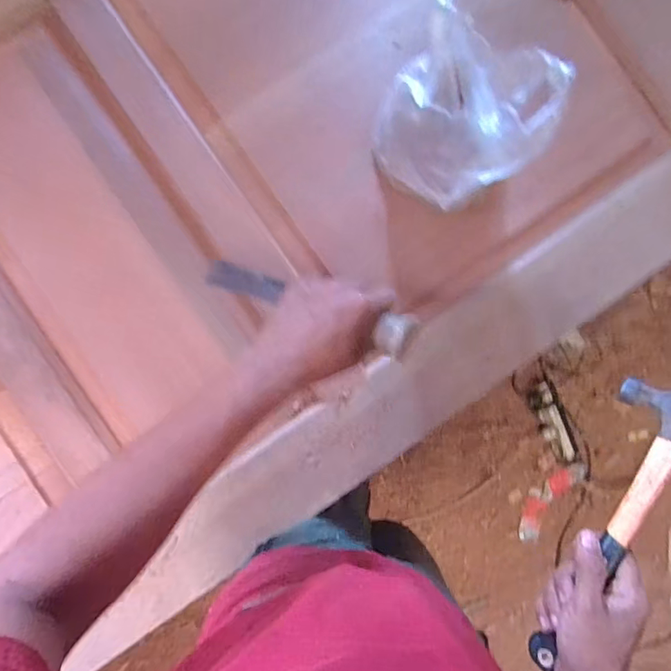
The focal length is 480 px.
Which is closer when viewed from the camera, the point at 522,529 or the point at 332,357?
the point at 332,357

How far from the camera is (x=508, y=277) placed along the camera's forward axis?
0.59 metres

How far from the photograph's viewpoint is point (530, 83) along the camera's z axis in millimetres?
519

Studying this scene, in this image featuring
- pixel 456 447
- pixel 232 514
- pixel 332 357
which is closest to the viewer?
pixel 332 357

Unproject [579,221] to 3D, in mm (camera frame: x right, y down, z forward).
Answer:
(314, -146, 608)

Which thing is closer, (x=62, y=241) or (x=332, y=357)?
(x=332, y=357)

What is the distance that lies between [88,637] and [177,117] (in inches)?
24.72

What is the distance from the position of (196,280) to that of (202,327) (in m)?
0.06

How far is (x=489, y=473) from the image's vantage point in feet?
4.64

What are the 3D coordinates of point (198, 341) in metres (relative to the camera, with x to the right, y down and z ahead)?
(-0.170, 0.008, 0.589)

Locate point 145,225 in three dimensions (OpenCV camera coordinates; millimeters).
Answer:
(-240, -139, 601)

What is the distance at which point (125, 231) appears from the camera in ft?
1.97

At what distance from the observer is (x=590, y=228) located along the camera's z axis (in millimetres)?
606

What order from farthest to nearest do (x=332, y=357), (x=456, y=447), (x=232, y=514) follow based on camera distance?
(x=456, y=447)
(x=232, y=514)
(x=332, y=357)

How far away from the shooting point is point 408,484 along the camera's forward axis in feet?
4.60

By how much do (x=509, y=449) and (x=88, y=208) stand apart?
4.144 ft

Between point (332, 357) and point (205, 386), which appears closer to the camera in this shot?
point (332, 357)

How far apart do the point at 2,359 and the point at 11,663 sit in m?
0.46

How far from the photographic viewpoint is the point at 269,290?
0.49 m

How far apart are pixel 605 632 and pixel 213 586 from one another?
408 mm

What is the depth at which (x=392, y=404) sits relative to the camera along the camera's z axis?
1.908 feet

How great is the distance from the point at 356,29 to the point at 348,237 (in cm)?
28.4

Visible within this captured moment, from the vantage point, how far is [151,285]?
59.5cm
